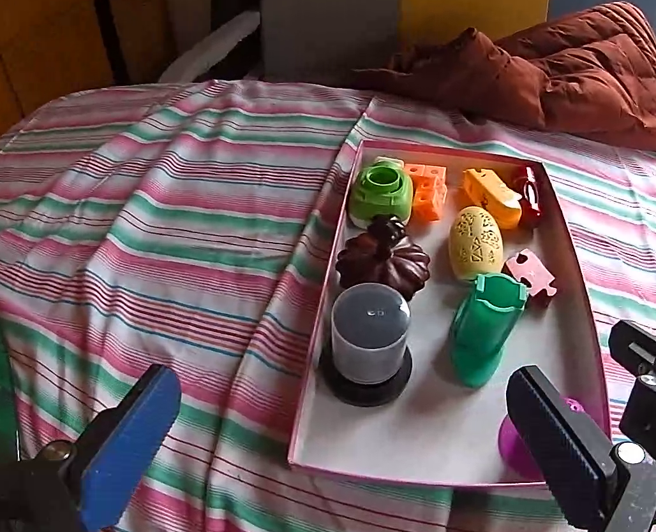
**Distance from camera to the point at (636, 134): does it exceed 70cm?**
nope

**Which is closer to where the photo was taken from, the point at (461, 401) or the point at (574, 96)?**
the point at (461, 401)

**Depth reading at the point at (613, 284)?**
28.3cm

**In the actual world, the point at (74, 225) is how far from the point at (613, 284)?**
54.8cm

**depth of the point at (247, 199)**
37.2cm

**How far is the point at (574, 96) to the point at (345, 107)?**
30.8cm

